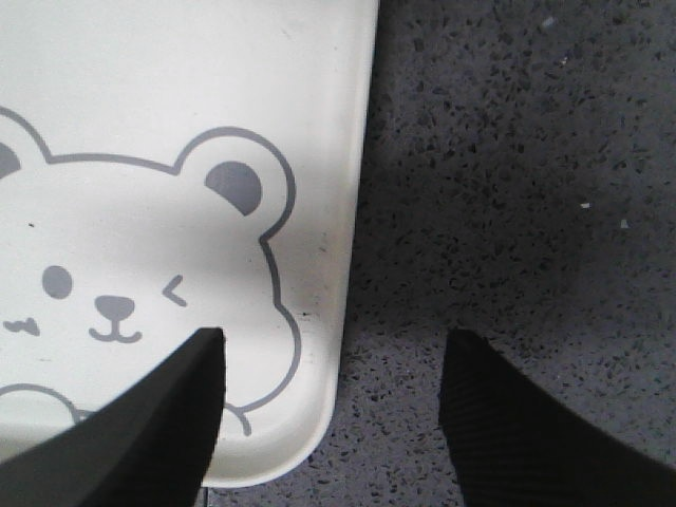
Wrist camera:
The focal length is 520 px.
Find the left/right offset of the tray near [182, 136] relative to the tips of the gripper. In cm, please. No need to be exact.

4 cm to the left

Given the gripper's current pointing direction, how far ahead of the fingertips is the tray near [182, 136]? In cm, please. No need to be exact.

About 5 cm

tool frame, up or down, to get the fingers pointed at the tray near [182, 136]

Up

